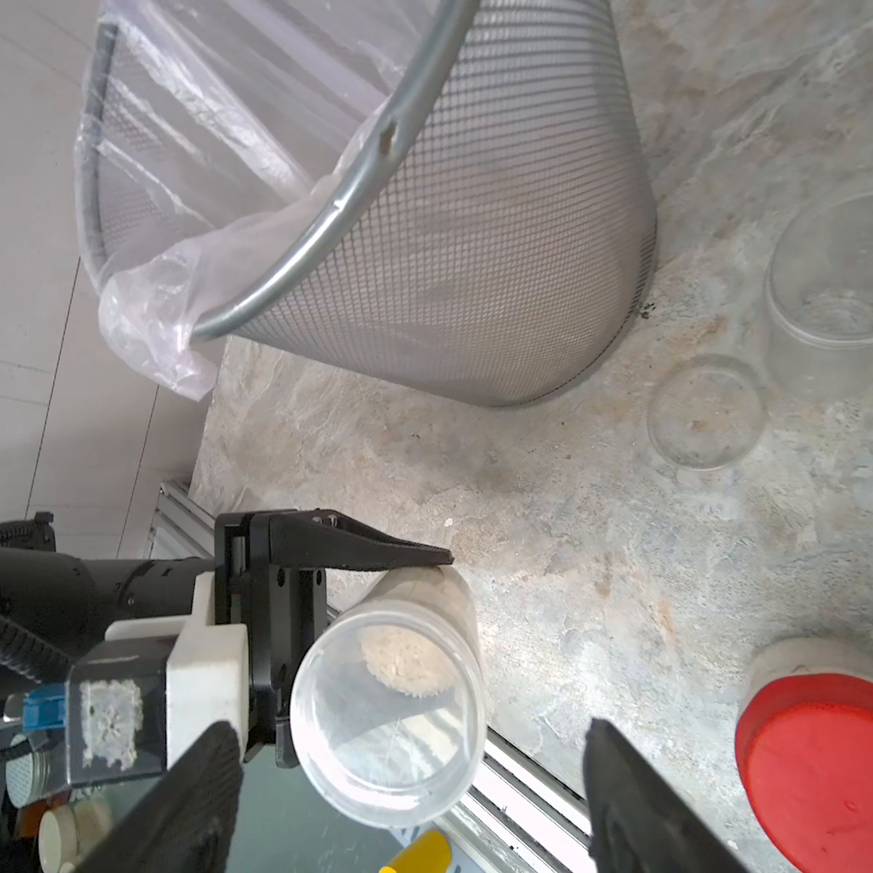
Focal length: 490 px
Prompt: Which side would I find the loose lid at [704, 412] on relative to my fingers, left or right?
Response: right

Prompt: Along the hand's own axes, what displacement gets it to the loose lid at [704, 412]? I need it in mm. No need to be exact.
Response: 201 right, 31 down, 249 forward

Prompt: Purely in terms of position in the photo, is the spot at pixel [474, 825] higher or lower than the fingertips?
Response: lower

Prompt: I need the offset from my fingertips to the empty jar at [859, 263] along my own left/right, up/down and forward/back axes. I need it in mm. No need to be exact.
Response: 190 right, 66 up, 157 forward

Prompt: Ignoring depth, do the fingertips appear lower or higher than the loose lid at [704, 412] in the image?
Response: lower

